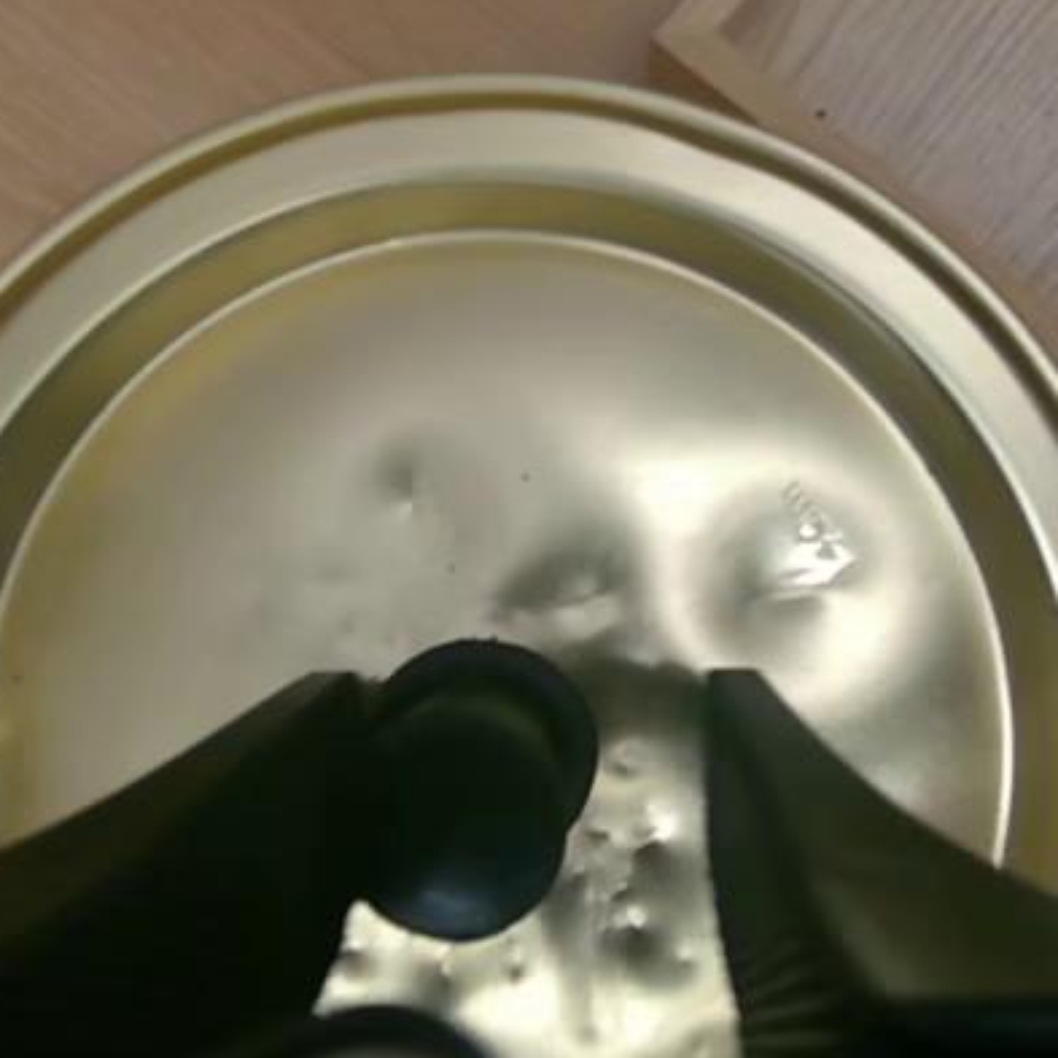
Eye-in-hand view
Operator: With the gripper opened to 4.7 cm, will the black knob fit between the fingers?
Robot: yes
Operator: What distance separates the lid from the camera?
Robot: 13.4 cm
